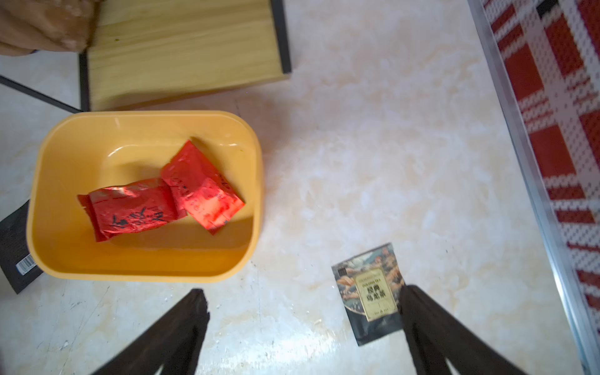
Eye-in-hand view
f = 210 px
Is the surface at (120, 324) more distant from the camera than 10 cm? Format: JSON
Answer: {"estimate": true}
I want to know how far the surface at (399, 265) is from the camera. Report lengths in cm. No need to be exact. Format: JSON
Answer: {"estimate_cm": 26}
How far away from the viewer does the surface at (59, 345) sit? Report lengths in cm. No need to be exact. Format: JSON
Answer: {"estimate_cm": 27}
Tell me how far into the scene the surface at (460, 131) sits, measured from the camera. Report lengths in cm. No need to be exact. Format: JSON
Answer: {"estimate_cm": 28}
What's the distance from my viewpoint to the surface at (158, 113)? Report lengths in cm. No need to be exact. Format: JSON
Answer: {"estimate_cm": 23}
Calculate the distance from the surface at (120, 324) to the surface at (361, 227). Report lengths in cm. No need to be exact. Format: JSON
Answer: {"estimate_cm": 33}
Would you say the surface at (361, 227) is behind the surface at (471, 341), depth-wise, from the camera's view? Format: JSON
Answer: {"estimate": true}
